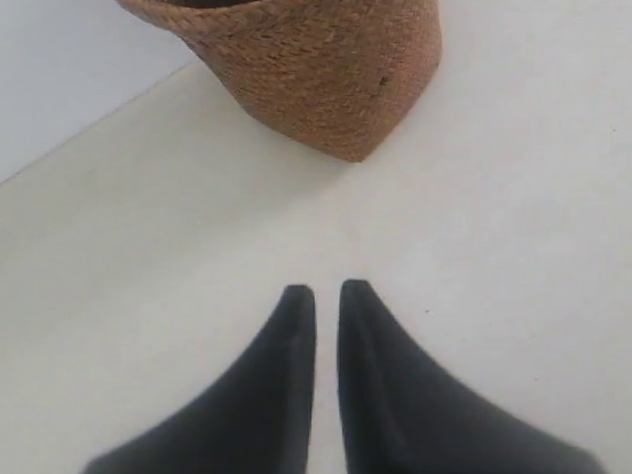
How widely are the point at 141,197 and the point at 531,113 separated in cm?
41.1

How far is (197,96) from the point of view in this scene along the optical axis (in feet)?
2.119

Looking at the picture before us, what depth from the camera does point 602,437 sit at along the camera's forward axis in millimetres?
430

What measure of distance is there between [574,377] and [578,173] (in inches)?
6.92

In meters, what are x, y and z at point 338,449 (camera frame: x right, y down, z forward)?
(0.018, 0.169, 0.465)

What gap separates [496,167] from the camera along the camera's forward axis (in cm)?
52.2

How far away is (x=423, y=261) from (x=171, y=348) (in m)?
0.250

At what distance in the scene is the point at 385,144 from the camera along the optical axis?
560mm

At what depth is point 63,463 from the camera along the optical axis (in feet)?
1.741

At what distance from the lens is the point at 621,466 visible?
0.421 meters

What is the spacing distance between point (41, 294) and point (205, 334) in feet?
0.641

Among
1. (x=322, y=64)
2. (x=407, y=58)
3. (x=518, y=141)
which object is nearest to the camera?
(x=322, y=64)

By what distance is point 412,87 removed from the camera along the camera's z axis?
1.682ft

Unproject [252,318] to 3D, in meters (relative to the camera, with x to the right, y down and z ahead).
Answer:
(-0.059, 0.076, 0.533)

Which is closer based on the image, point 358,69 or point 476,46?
point 358,69

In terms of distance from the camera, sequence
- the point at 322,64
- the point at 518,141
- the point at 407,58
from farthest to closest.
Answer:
1. the point at 518,141
2. the point at 407,58
3. the point at 322,64

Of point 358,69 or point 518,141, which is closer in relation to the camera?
point 358,69

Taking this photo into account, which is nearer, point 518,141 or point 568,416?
point 568,416

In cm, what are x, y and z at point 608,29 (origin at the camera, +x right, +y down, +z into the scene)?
(28.4, -20.2, 53.8)

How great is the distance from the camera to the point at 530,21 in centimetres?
56.5

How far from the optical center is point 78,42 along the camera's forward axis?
56.4cm

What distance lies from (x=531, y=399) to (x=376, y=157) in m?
0.256

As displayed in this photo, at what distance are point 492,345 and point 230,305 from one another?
9.42 inches
